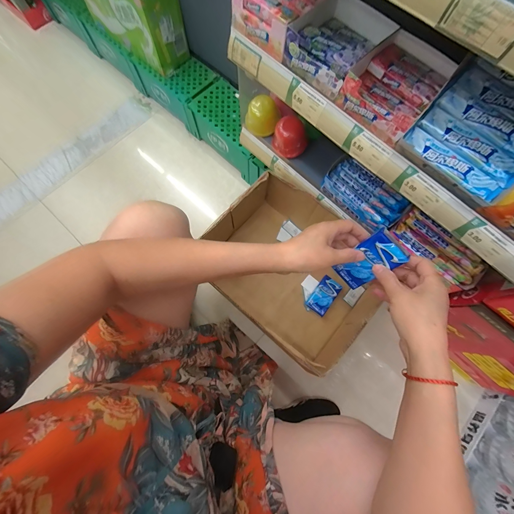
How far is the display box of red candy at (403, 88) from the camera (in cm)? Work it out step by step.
Edge pixels: (425, 42), (361, 125)
True size ≈ 14.9 cm
Size in pixels = √((425 - 361)² + (125 - 42)²) = 105 px
Focal length ≈ 250 px
Depth = focal length × true size / size in pixels = 250 × 14.9 / 105 = 35.5 cm
